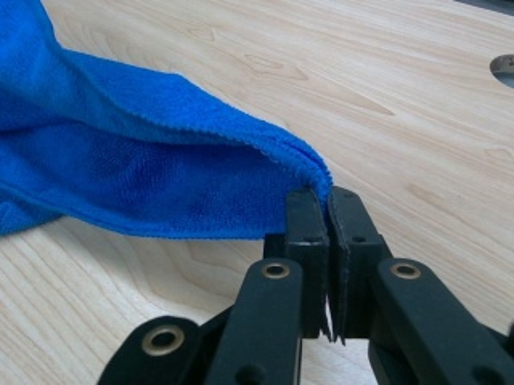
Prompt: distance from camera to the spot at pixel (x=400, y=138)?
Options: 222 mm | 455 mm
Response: 222 mm

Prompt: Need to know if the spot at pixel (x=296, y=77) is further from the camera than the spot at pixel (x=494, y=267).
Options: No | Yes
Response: Yes

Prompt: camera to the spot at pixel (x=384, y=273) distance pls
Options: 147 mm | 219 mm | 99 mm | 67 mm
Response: 67 mm

